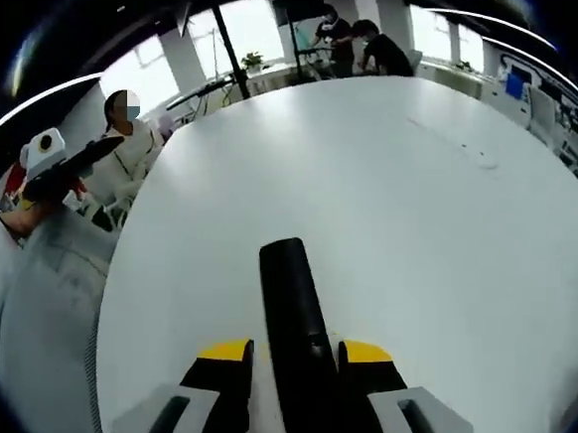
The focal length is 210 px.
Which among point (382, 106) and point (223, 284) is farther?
point (382, 106)

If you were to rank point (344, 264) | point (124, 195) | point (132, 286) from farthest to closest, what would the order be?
point (124, 195) > point (132, 286) > point (344, 264)

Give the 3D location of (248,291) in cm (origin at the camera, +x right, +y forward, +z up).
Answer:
(-3.3, 15.9, -6.0)

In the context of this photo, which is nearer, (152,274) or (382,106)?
(152,274)

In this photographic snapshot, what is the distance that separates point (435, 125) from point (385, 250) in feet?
1.068

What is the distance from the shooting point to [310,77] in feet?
5.978

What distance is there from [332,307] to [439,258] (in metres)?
0.099

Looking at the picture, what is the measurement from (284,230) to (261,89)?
2.590 m

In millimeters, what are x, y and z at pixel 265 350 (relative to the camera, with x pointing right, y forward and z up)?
(-17, 122, -91)

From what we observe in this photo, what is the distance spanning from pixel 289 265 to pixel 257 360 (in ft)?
0.251

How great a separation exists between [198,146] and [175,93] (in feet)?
12.072

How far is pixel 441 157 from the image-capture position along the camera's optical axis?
0.230 m

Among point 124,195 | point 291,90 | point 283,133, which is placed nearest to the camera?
point 283,133

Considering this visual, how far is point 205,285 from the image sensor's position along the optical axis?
17.1 cm

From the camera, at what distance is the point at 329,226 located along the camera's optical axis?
187 mm

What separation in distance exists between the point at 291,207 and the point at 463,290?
179 millimetres

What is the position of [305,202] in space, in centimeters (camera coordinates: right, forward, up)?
(1.7, 21.7, 1.5)

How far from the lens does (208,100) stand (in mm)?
2993

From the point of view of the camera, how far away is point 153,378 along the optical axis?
4.37 inches

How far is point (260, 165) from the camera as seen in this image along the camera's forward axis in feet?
0.963

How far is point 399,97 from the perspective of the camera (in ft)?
1.452

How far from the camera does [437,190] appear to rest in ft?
0.624

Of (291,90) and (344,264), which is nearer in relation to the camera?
(344,264)
